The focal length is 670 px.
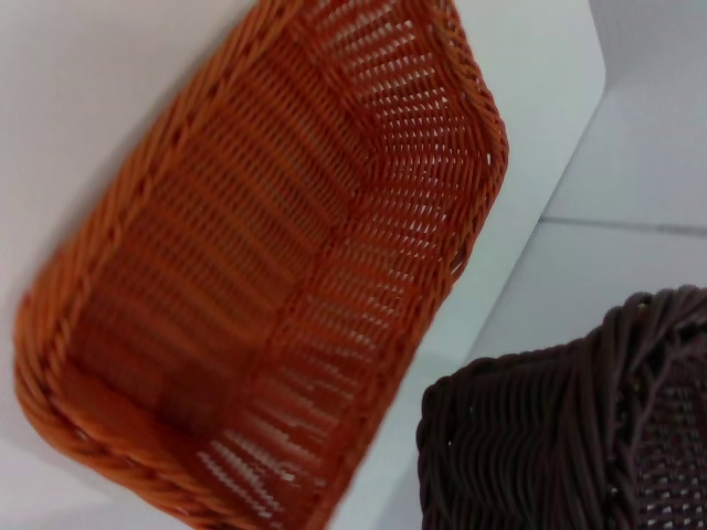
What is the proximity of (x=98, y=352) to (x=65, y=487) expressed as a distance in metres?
0.069

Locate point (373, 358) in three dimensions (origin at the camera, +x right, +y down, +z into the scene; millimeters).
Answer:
(8, 54, 391)

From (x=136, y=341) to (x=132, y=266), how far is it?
0.130ft

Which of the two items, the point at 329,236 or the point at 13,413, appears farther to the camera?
the point at 329,236

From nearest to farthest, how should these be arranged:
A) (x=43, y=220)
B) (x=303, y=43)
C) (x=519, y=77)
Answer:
(x=43, y=220) → (x=303, y=43) → (x=519, y=77)

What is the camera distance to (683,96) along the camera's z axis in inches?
26.76

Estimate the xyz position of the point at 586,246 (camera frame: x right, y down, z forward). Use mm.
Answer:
(208, -18, 622)

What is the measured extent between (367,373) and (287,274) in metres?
0.083

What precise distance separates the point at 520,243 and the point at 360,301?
29.0cm

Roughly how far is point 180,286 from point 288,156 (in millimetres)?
104

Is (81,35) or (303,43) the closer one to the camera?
(81,35)

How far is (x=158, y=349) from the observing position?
1.172ft

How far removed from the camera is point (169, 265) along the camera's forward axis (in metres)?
0.354

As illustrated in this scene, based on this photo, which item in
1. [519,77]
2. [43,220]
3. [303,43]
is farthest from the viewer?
[519,77]

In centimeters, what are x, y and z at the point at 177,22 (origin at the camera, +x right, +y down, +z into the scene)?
(-9.3, -12.4, 34.3)

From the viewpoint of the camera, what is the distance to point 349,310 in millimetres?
417

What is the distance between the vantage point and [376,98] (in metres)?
0.435

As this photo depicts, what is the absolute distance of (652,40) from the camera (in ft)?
2.440

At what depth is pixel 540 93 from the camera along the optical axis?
25.13 inches

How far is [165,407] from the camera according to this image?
0.367 m

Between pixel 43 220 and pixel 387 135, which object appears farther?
pixel 387 135

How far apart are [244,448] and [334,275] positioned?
0.120 m

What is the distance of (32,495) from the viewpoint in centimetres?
32.3
